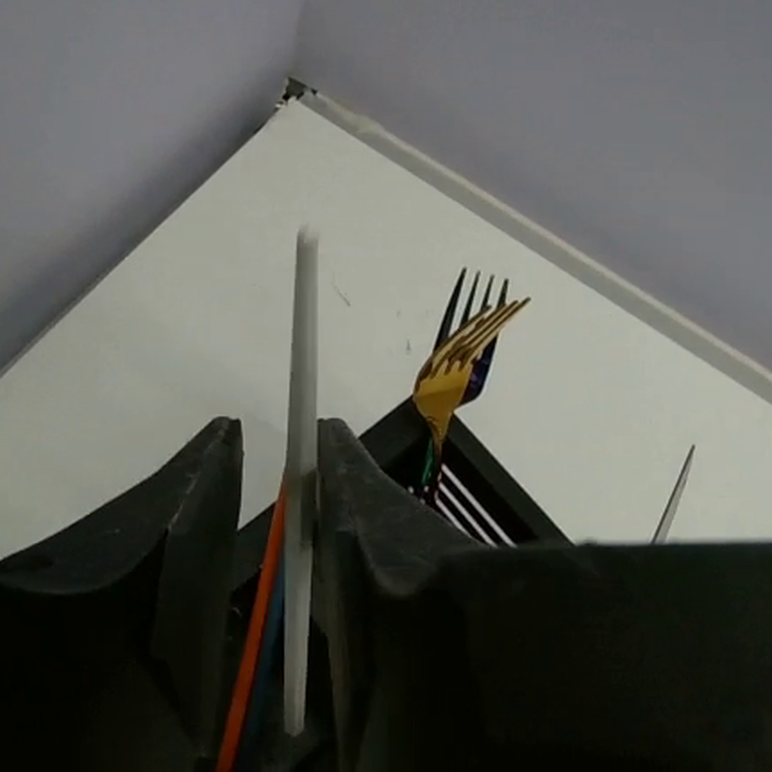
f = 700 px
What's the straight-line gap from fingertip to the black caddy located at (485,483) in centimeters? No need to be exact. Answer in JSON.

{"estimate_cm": 16}

